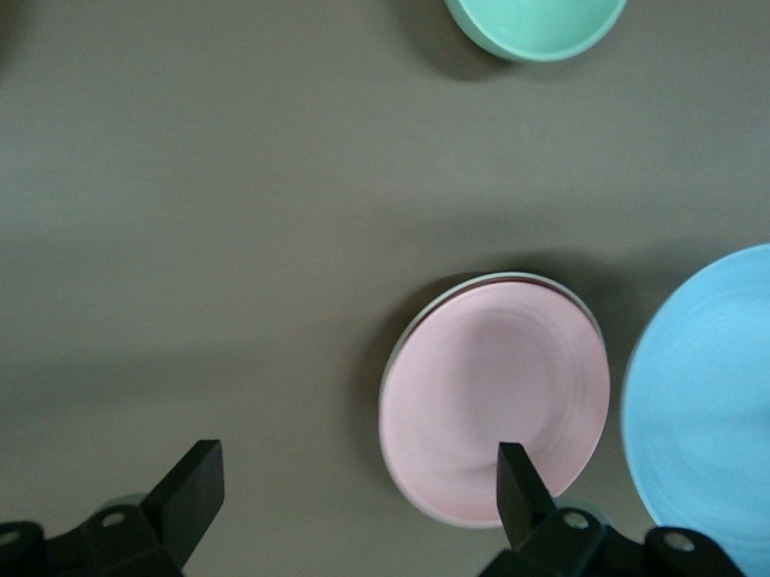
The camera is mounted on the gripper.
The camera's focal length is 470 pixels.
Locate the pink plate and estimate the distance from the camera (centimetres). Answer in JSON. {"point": [493, 398], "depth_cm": 37.5}
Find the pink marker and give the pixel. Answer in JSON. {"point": null}
